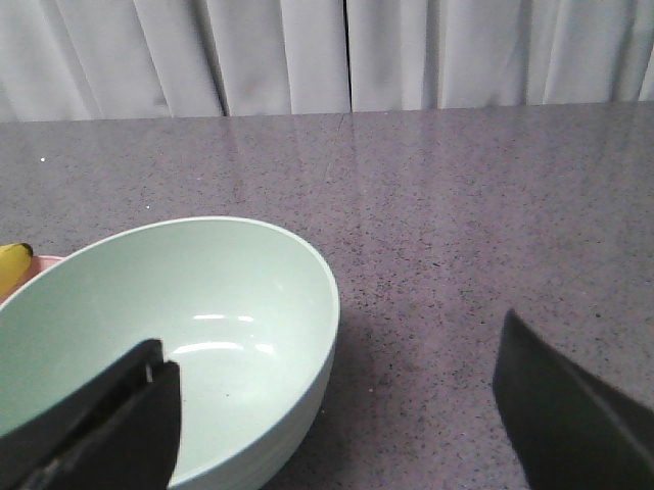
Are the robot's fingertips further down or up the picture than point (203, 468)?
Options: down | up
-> up
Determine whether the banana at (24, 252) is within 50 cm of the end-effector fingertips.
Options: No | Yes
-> Yes
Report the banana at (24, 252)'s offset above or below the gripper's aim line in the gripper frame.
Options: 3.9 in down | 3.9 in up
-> 3.9 in down
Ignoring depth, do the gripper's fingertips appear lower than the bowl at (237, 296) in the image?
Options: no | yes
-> yes
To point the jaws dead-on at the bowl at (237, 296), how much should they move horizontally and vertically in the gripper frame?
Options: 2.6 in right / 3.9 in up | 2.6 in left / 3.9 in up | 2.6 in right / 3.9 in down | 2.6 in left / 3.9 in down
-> 2.6 in left / 3.9 in down
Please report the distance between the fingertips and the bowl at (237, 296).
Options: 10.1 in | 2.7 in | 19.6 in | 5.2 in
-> 10.1 in
